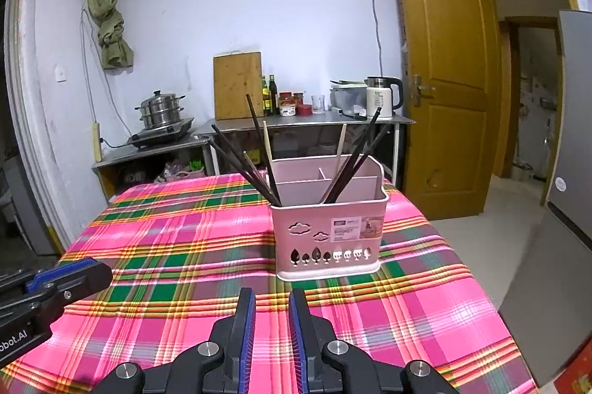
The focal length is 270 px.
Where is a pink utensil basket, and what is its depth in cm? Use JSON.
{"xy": [320, 241], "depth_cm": 33.4}
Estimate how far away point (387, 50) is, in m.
1.41
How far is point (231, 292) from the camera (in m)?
0.35
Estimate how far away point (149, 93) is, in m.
1.57
